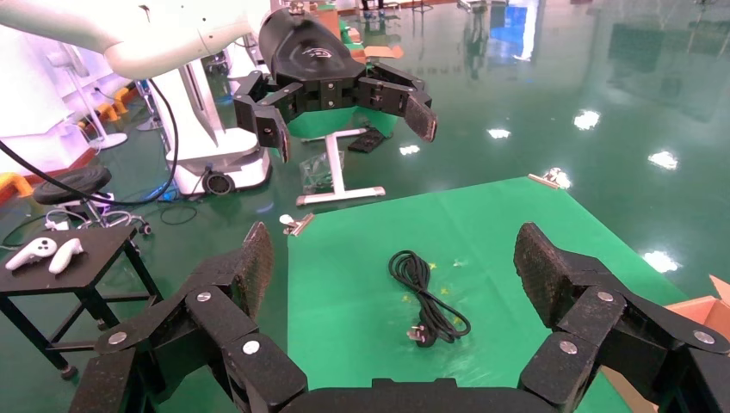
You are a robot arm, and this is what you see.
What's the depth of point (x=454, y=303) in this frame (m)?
0.579 m

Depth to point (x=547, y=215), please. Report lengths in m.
0.749 m

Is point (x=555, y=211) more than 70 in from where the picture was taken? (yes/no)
no

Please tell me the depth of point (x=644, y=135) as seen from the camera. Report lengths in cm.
103.1 cm

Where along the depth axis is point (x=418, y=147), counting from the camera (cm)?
103.3 cm

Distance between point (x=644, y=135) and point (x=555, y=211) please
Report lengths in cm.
51.8 cm

